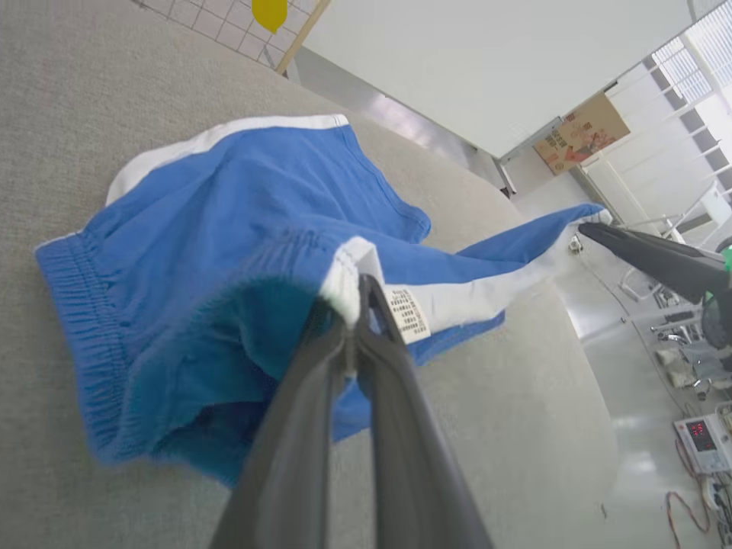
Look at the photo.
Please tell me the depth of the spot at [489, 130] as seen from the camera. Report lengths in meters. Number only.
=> 1.505
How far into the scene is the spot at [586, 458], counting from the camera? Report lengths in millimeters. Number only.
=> 448
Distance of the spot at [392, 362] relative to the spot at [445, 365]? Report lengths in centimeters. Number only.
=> 26.2
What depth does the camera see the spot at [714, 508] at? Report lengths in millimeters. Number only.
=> 1792
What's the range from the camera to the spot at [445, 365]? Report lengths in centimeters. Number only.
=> 32.6
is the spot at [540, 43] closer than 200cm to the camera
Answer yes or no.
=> yes
